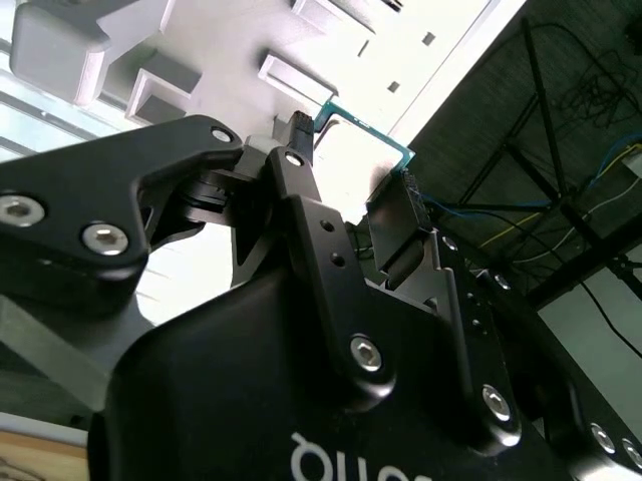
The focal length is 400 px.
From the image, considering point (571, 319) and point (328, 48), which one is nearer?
point (328, 48)

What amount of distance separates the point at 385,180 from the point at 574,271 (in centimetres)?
123.8

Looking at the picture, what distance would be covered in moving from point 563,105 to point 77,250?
141.3 cm

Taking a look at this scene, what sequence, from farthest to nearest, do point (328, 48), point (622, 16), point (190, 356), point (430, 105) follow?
point (622, 16) > point (430, 105) > point (328, 48) > point (190, 356)

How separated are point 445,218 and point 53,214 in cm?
140.3

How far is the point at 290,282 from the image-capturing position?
8.3 cm

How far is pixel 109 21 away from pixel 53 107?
0.579ft

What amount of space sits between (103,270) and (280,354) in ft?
0.10

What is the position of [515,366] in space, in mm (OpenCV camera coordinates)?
(54, 35, 109)

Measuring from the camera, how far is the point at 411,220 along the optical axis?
0.444 feet

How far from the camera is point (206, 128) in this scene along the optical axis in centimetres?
10.8

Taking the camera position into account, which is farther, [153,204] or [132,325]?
[153,204]

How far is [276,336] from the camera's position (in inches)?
2.79

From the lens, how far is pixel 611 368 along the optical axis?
43.03 inches

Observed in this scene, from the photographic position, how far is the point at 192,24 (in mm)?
264

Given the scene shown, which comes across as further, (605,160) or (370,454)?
(605,160)

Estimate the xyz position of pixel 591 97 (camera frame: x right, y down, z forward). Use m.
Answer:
(0.810, -0.421, 1.167)

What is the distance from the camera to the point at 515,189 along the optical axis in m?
1.32

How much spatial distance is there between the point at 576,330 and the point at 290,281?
1.37 meters

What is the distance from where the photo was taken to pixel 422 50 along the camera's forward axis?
0.942ft

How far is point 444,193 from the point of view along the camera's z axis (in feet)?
4.42

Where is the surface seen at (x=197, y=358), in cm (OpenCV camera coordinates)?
(-1.9, 1.8, 6.0)

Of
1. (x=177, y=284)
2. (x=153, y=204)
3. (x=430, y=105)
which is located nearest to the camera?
(x=153, y=204)
